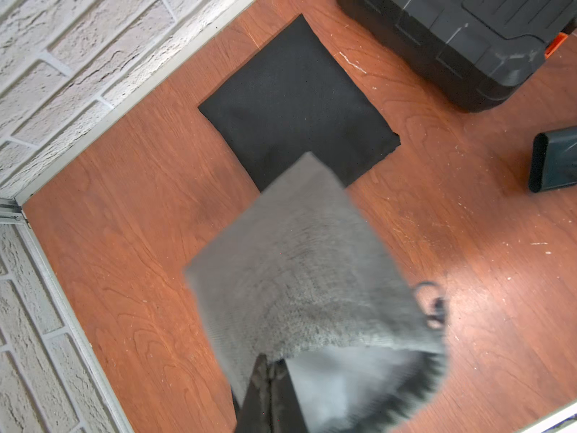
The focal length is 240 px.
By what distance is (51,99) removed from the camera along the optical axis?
1.181 feet

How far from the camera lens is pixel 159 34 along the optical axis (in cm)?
39.6

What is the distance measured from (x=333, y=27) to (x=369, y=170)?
0.730 ft

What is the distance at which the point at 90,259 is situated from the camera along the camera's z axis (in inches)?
16.18

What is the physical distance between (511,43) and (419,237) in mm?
229

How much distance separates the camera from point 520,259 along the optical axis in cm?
35.4

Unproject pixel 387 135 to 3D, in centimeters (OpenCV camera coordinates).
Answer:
(14.0, -10.7, 36.0)

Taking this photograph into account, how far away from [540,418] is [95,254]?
0.71 metres

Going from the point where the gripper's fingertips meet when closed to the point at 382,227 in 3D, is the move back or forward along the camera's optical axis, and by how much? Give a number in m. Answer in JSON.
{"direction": "forward", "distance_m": 0.277}

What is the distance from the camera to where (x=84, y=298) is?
1.335ft

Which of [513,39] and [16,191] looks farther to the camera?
[16,191]

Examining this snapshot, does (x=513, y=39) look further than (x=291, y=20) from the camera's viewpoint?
No

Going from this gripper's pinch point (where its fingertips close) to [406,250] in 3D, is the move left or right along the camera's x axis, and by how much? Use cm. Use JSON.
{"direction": "right", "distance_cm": 17.7}

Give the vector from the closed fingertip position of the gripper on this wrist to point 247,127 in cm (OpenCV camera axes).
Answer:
(-6.0, -18.5, 29.7)

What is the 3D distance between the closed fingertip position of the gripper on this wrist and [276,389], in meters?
0.02

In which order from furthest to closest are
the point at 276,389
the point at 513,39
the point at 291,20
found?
the point at 291,20 > the point at 513,39 > the point at 276,389

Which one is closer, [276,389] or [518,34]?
[276,389]

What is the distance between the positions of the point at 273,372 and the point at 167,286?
1.237 ft

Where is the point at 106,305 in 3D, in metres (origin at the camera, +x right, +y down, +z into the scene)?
(-0.321, 0.147, 0.402)

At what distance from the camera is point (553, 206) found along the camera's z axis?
35.5 cm

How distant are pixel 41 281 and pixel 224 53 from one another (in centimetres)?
51.6

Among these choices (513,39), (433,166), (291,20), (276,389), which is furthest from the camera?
(291,20)

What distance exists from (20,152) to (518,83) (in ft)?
2.39

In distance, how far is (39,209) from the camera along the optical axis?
42.8cm

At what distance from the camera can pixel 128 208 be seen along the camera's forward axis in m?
0.41

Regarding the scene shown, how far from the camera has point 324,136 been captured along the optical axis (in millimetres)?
378

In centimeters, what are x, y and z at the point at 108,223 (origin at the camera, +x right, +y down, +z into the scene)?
(-32.4, 1.3, 41.3)
